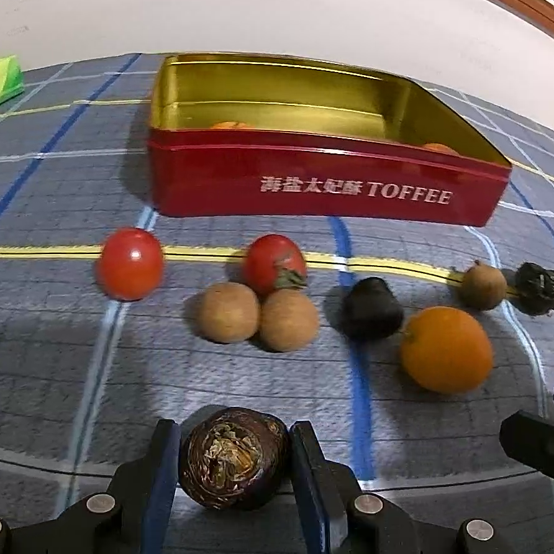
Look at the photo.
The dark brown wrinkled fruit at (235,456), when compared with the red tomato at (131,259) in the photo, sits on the right.
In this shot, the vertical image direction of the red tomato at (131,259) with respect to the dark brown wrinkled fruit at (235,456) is up.
